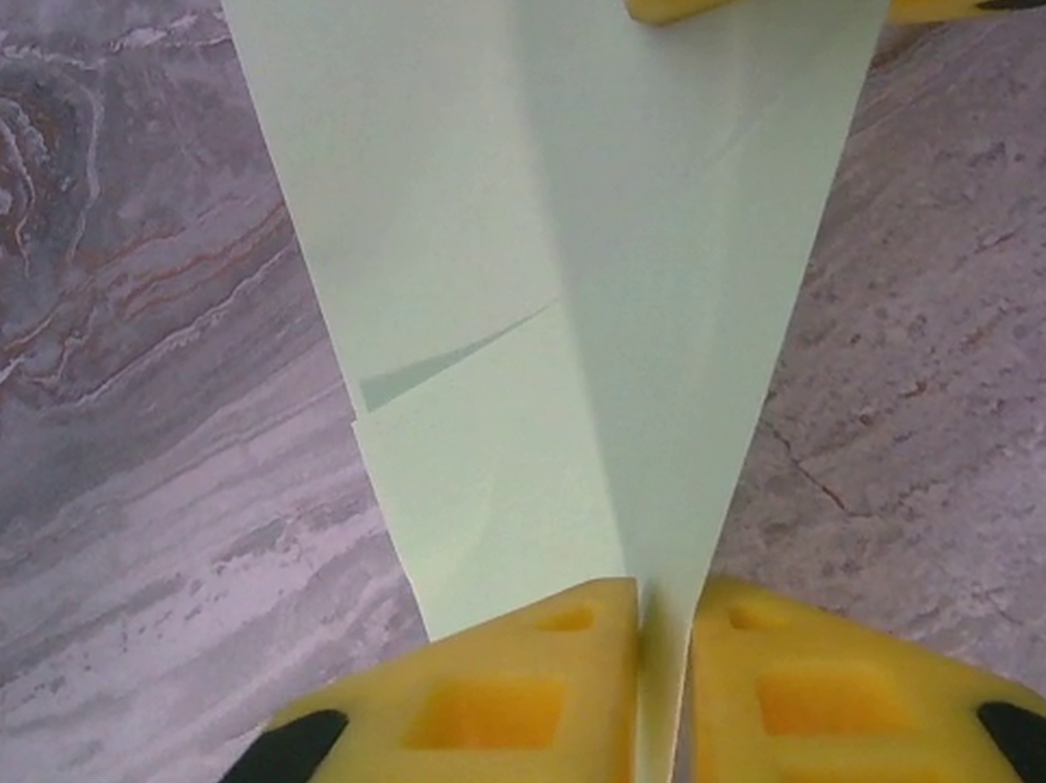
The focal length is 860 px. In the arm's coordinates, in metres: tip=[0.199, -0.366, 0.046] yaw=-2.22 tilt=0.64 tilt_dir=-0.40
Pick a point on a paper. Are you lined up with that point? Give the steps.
Paper: pixel (556, 202)
Where the gripper would land, going straight down: (691, 583)
Offset right in the image ≈ -0.018 m
Offset up in the image ≈ 0.055 m
Image right, in the arm's axes = (cos(yaw), sin(yaw)) = (cos(-2.22), sin(-2.22)) = (-0.605, -0.797)
Image up, in the arm's axes = (-sin(yaw), cos(yaw)) = (0.797, -0.605)
Move = offset right × image right + offset up × image up = -0.018 × (-0.605, -0.797) + 0.055 × (0.797, -0.605) = (0.055, -0.019) m
New position = tip + move = (0.199, -0.366) + (0.055, -0.019) = (0.254, -0.385) m
Length of the move = √(0.055² + (-0.019)²) = 0.058 m
Lined up (within 0.02 m)? 0.058 ≥ 0.02, so no
